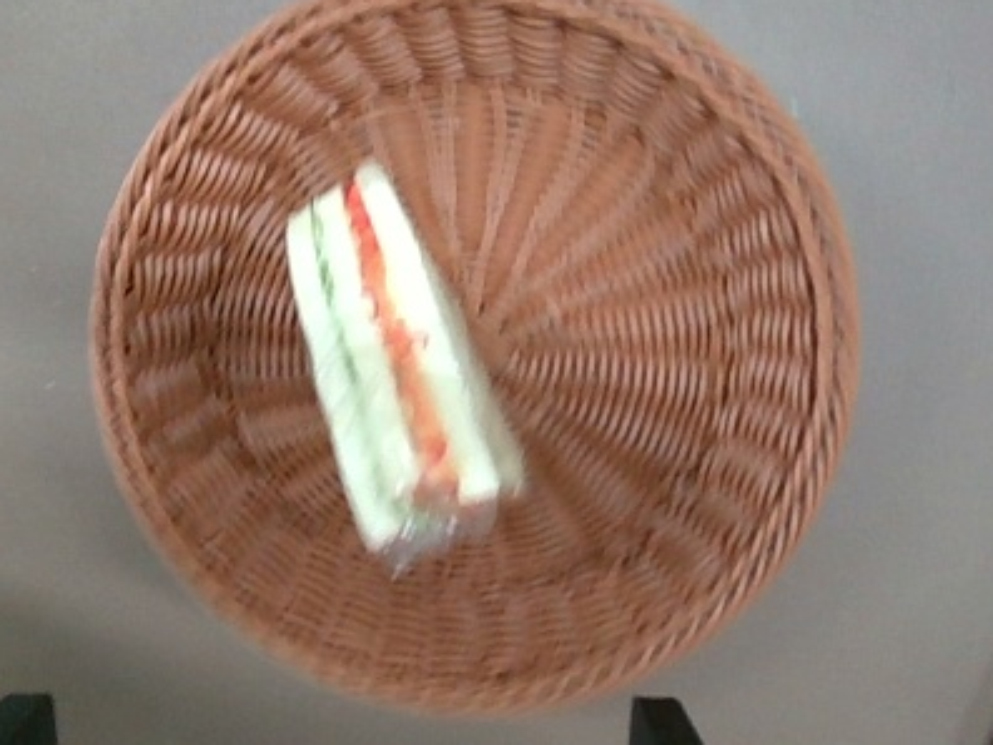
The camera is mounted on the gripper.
- the round reddish-brown woven basket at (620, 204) lateral offset from the jaws (inches): right: 3.7
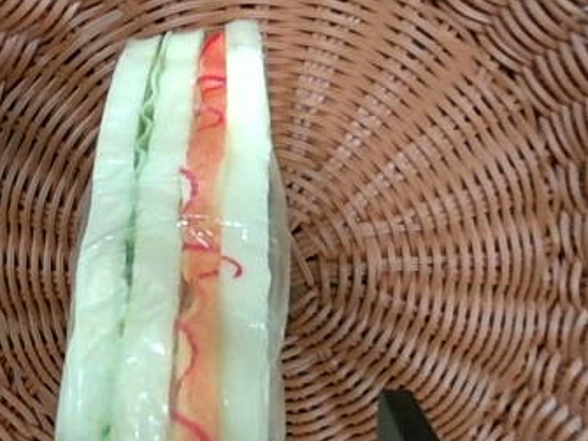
- the round reddish-brown woven basket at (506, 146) lateral offset from the jaws (inches): right: 4.3
